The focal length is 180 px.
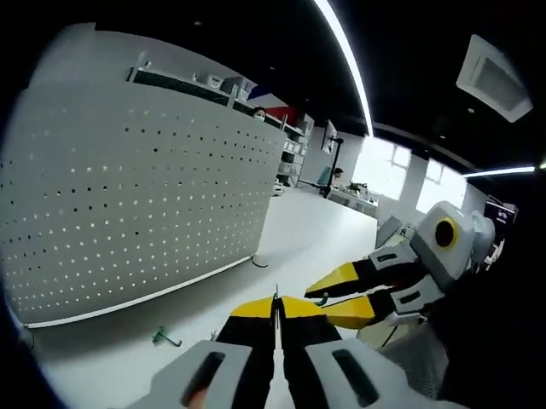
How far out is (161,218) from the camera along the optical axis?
0.254 metres

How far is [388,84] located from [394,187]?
3.450 metres

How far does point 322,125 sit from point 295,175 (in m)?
2.098

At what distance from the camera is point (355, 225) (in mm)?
1213

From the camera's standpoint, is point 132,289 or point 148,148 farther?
point 132,289

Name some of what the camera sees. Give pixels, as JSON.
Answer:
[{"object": "thin metal pin", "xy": [275, 300]}]

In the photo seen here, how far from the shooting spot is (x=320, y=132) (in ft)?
17.505

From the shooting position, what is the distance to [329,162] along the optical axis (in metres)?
5.247

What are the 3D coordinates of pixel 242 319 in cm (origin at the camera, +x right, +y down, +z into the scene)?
(-1.6, 5.2, 7.5)

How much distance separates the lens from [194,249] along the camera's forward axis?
0.337m

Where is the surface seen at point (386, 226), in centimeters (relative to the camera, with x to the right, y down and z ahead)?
(78.0, 9.8, 108.3)

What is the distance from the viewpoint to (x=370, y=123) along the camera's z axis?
142.72 inches

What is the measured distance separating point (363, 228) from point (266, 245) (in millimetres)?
861

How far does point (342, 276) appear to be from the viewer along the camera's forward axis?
0.456 feet

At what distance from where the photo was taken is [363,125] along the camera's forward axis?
461.8 cm

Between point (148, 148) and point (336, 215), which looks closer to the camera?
point (148, 148)

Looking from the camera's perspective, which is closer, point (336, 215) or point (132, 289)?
point (132, 289)

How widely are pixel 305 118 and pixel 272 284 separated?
5.189 metres
